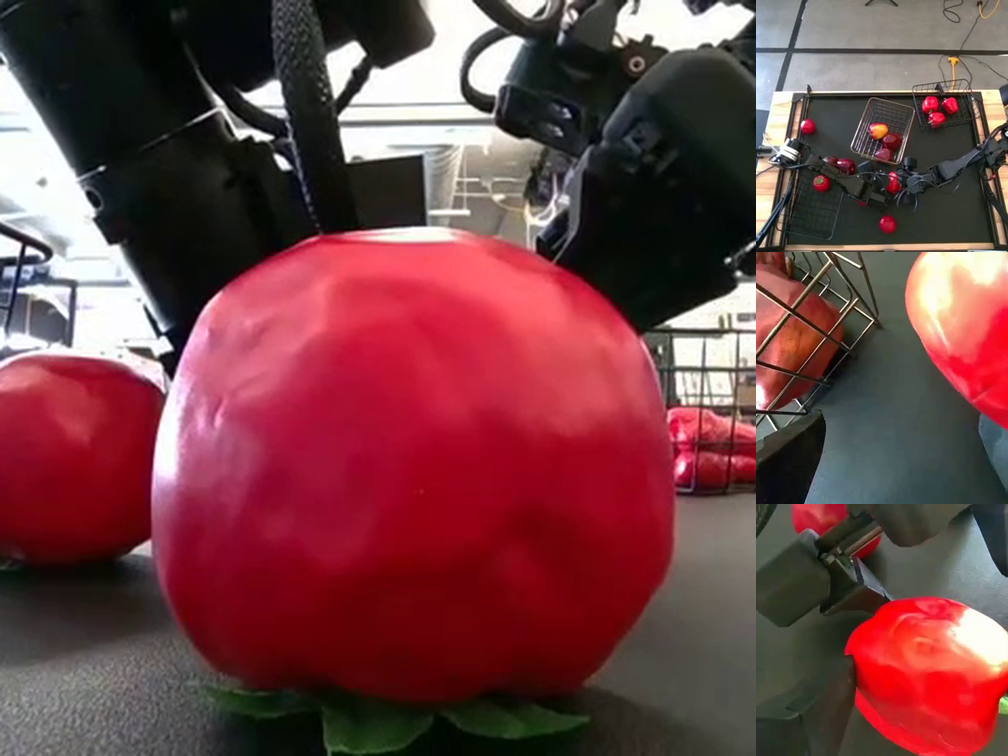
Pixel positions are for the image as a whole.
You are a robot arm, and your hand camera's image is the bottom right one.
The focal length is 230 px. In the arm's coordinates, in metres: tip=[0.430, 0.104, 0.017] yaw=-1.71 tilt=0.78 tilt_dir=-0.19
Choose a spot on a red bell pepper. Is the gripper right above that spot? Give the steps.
Red bell pepper: at (930, 672)
Where the gripper would land: (938, 669)
Offset right in the picture ~ -0.007 m
Offset up in the picture ~ -0.007 m
Picture right, in the arm's axes = (cos(yaw), sin(yaw)) = (cos(-1.71), sin(-1.71)) = (-0.139, -0.990)
Picture up, in the arm's axes = (-sin(yaw), cos(yaw)) = (0.990, -0.139)
Move = offset right * picture right + offset up * picture up = -0.007 * (-0.139, -0.990) + (-0.007) * (0.990, -0.139) = (-0.006, 0.008) m
New position = tip + move = (0.430, 0.104) + (-0.006, 0.008) = (0.424, 0.112) m
Length of the move = sqrt((-0.006)**2 + 0.008**2) = 0.010 m
Lined up (within 0.02 m)? 0.010 < 0.02, so yes
